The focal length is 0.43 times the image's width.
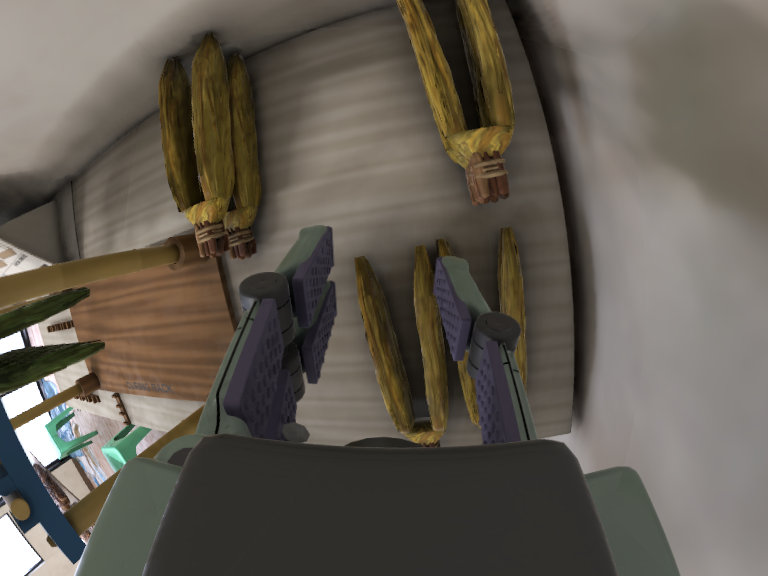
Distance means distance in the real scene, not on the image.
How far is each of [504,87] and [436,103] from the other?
0.049 meters

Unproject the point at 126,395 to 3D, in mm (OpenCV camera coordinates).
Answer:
(-494, 206, 484)

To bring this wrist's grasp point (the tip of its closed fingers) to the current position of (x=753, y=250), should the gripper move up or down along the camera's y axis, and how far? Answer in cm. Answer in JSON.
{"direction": "up", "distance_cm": 1.6}

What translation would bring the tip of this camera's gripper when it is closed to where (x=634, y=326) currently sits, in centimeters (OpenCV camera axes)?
(17.4, 2.4, 5.3)

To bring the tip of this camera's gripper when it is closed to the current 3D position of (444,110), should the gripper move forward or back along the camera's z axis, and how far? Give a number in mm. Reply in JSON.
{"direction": "forward", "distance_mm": 72}

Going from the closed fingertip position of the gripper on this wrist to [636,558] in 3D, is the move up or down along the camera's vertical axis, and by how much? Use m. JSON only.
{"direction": "down", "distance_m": 0.033}

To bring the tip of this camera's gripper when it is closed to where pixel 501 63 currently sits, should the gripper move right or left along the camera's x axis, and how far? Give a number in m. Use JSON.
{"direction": "right", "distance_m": 0.080}

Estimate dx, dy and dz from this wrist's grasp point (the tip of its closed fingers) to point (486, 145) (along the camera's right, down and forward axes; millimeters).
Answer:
(71, -101, 76)

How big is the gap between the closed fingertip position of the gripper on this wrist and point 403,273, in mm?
192

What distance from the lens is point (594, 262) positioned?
0.250 metres

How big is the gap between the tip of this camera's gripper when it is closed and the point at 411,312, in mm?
200

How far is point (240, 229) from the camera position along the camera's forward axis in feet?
1.041

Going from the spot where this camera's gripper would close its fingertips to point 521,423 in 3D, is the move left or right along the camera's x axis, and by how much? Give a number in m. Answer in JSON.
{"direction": "right", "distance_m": 0.031}

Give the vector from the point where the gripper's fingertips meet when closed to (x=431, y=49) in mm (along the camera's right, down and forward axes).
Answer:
(33, -170, 59)

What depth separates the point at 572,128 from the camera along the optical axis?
23.2cm

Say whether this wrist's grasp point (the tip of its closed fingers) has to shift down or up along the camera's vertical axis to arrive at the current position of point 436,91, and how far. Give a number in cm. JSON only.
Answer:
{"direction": "up", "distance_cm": 13.6}

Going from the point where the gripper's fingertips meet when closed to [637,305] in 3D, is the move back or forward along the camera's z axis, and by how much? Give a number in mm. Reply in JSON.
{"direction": "forward", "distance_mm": 46}

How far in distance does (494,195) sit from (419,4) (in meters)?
0.157

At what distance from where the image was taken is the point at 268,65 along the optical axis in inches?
12.03

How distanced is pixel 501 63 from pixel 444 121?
2.39 inches
